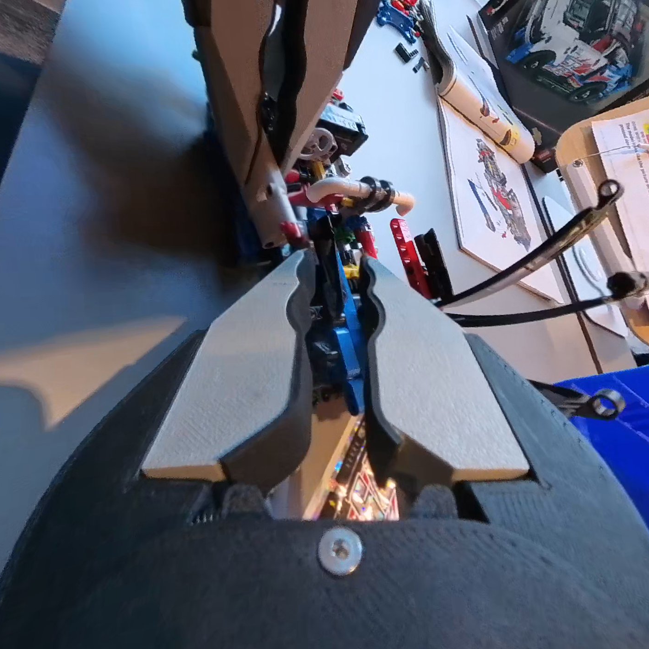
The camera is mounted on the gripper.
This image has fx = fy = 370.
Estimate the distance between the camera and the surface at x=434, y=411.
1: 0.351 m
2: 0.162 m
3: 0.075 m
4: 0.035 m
3
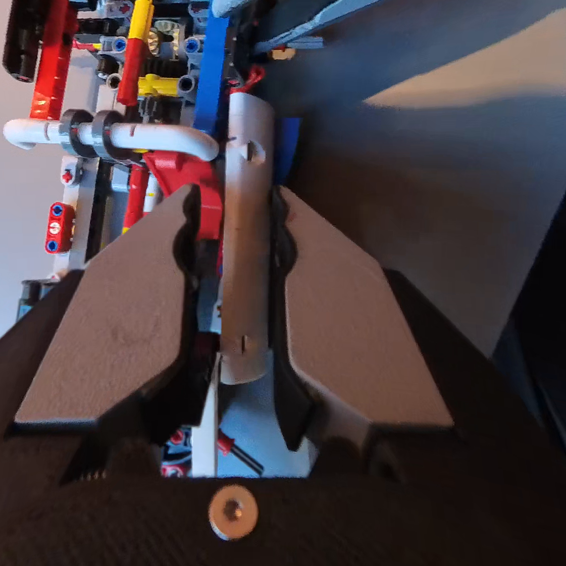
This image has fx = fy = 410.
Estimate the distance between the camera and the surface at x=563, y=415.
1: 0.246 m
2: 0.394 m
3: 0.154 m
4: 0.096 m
1
